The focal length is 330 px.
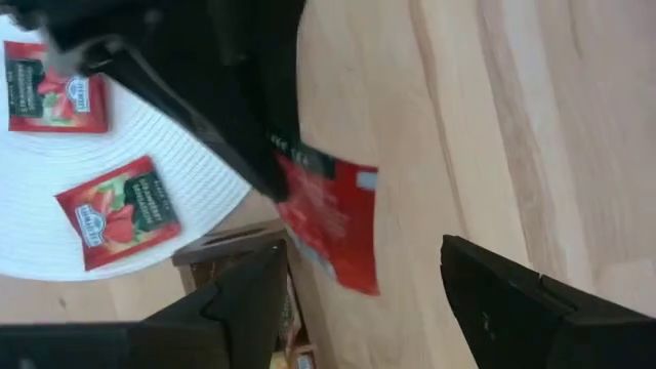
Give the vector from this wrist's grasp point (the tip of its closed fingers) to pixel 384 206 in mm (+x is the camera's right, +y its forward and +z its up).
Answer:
(32, 150, 5)

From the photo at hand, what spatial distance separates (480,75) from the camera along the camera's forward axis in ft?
0.833

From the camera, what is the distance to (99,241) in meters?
0.254

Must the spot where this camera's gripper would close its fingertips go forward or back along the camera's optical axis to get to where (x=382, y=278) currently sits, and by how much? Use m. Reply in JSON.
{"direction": "forward", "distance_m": 0.153}

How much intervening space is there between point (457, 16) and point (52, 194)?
0.341 m

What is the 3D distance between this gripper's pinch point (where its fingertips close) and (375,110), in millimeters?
167

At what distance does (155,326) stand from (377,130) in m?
0.231

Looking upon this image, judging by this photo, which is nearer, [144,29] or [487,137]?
[144,29]

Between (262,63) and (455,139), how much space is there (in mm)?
200

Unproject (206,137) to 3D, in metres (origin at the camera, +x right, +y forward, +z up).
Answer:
(-0.038, 0.100, 0.015)

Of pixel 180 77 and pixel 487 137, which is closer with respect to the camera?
pixel 180 77

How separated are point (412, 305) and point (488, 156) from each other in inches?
5.21

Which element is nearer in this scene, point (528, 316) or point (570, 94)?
point (528, 316)

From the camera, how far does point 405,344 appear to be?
0.266 meters

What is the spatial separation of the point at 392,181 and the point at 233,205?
0.409 ft

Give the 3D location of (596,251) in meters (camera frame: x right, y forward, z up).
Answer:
(0.212, 0.263, -0.051)

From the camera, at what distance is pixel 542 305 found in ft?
0.200

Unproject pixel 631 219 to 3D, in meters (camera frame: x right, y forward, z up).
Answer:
(0.240, 0.261, -0.025)

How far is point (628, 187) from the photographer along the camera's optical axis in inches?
10.23

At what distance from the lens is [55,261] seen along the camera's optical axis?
0.259m

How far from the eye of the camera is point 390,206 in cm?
26.0

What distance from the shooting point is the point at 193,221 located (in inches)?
10.17

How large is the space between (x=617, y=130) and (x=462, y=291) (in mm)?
263

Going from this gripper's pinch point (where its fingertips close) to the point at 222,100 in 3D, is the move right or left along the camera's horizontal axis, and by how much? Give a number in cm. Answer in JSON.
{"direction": "left", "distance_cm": 3.9}

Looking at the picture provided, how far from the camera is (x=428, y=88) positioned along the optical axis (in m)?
0.254
